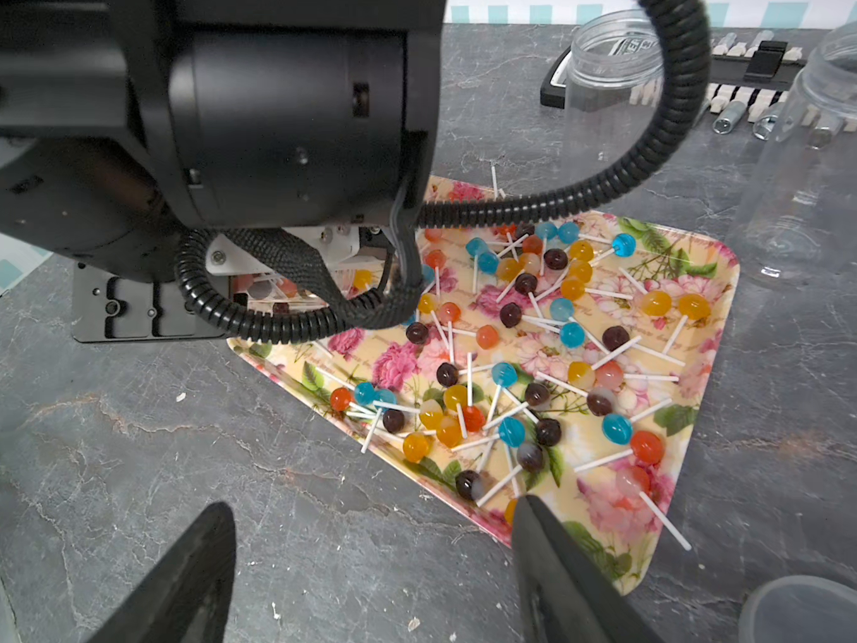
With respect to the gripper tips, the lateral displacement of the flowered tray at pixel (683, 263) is 8.0 inches right.
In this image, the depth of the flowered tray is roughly 10.9 inches.
